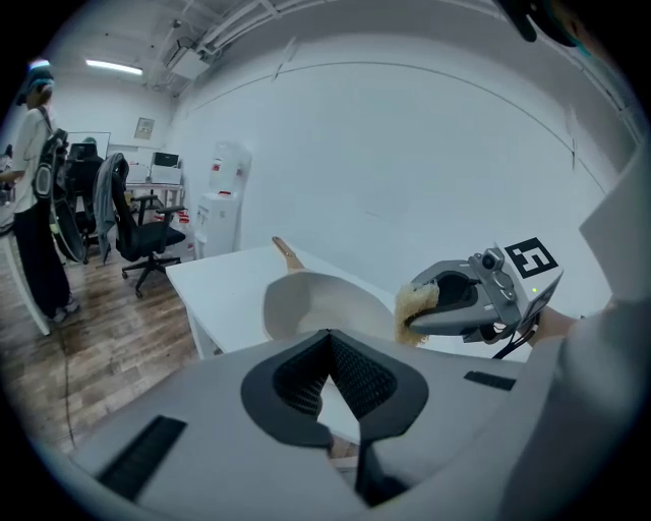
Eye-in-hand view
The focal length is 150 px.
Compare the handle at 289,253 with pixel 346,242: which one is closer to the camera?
The handle at 289,253.
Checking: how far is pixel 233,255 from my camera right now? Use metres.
0.553m.
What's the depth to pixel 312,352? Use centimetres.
8.5cm.
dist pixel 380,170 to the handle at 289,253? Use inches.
29.9in.
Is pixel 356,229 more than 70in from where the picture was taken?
No.
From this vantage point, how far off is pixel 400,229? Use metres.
0.829m.
